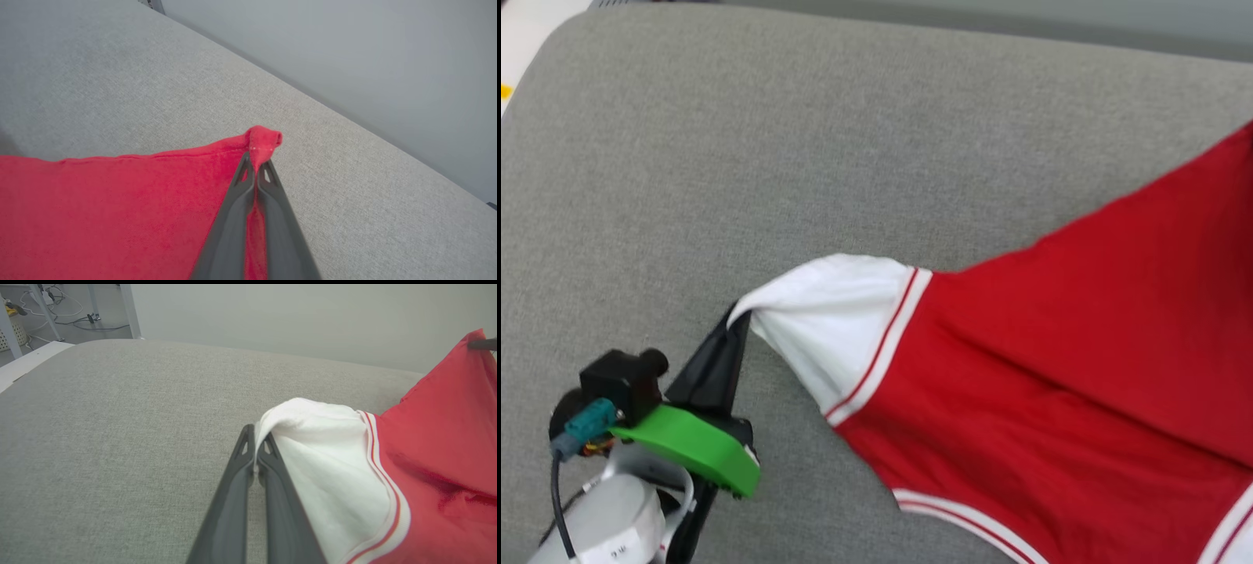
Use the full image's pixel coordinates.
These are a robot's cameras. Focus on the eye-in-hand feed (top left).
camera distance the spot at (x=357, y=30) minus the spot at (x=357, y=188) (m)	0.11
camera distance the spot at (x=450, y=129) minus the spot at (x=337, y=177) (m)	0.12
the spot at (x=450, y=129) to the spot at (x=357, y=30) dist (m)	0.26
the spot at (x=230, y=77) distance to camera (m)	0.28
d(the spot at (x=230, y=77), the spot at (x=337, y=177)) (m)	0.20
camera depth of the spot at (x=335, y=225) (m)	0.20
